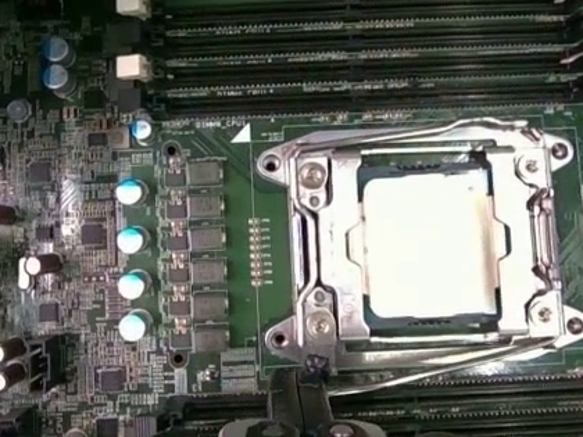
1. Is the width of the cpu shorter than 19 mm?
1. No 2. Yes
1
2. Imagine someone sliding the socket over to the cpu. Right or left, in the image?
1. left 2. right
2
